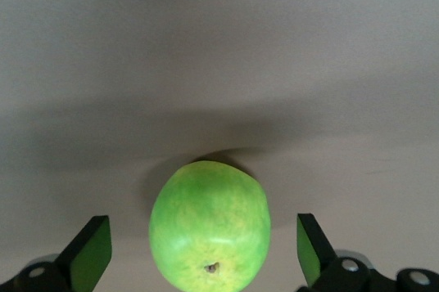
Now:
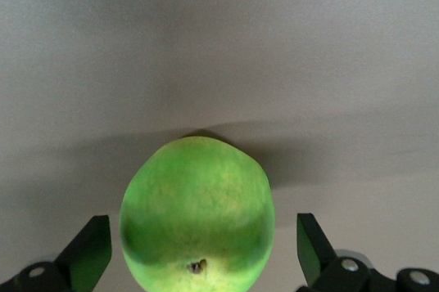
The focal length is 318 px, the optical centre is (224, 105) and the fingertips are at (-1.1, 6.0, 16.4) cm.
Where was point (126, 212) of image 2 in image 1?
[157, 225]
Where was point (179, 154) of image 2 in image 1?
[197, 180]
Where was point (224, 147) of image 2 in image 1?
[232, 172]
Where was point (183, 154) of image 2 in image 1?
[200, 179]
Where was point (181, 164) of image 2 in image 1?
[199, 189]
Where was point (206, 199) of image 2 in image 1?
[220, 218]
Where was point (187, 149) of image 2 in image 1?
[203, 175]
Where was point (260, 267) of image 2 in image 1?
[259, 266]
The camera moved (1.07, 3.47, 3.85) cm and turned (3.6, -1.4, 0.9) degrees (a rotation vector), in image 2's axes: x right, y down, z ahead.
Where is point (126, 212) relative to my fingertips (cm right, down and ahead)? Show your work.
In image 1: (157, 225)
Lens distortion: small
Without the rotation = (157, 225) rotated by (-3.6, 1.4, -0.9) degrees = (166, 249)
Parallax in x = 166 − 126 = 40 px
Pixels from centre = 166 − 224 = -58 px
Depth = (focal length × move right − pixels from centre × move ahead) ÷ parallax = (318 × 1.07 − (-58) × 3.85) ÷ 40 = (340.26 − (-223.3)) ÷ 40 = 563.56 ÷ 40 = 14.1 cm
Right of the camera = (x − centre x) × depth ÷ focal length = (126 − 224) × 14.1 ÷ 318 = -4.3 cm
Down from the camera = (y − centre y) × depth ÷ focal length = (212 − 105) × 14.1 ÷ 318 = 4.7 cm
Offset = (right, down, depth) − fingertips = (-4.3, 4.7, 14.1) − (-1.1, 6.0, 16.4) = (-3.2, -1.3, -2.3) cm
Would closing now pinch that exact spot? maybe
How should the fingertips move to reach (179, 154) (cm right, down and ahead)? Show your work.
In image 1: (197, 180)
Lens distortion: small
Without the rotation = (197, 180) rotated by (-3.6, 1.4, -0.9) degrees = (206, 202)
Parallax in y = 202 − 154 = 48 px
Pixels from centre = 202 − 105 = 97 px
Depth = (focal length × move down − pixels from centre × move ahead) ÷ parallax = (318 × 3.47 − 97 × 3.85) ÷ 48 = (1103.46 − 373.45) ÷ 48 = 730.01 ÷ 48 = 15.2 cm
Right of the camera = (x − centre x) × depth ÷ focal length = (179 − 224) × 15.2 ÷ 318 = -2.2 cm
Down from the camera = (y − centre y) × depth ÷ focal length = (154 − 105) × 15.2 ÷ 318 = 2.3 cm
Offset = (right, down, depth) − fingertips = (-2.2, 2.3, 15.2) − (-1.1, 6.0, 16.4) = (-1.1, -3.7, -1.2) cm
Would closing now pinch that exact spot? no
